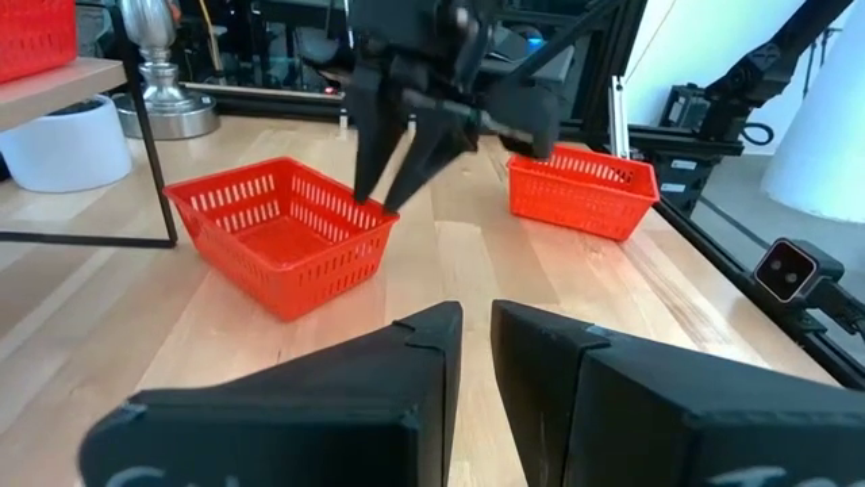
Of two statements, 'the orange basket at <280, 229> is left of the centre' and 'the orange basket at <280, 229> is right of the centre', which is false, the first or the second?
the second
If this image were split down the middle into two tiles, which tile would lack the orange basket at <280, 229>, right or left?
right
